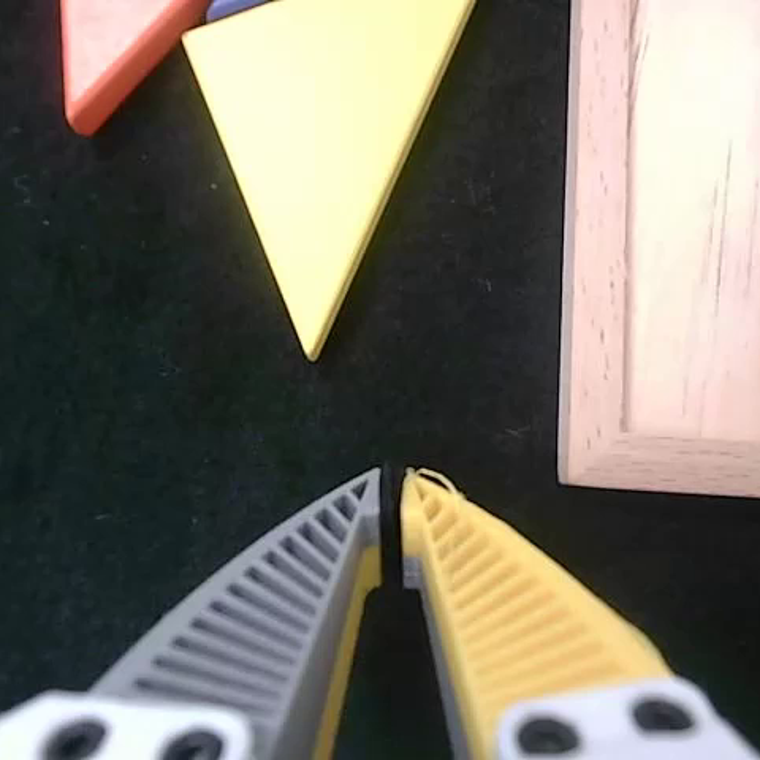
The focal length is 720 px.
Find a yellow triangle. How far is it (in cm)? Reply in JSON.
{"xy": [333, 133], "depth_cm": 14.2}
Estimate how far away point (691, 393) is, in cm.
14.0
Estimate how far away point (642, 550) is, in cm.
13.8
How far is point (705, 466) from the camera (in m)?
0.14
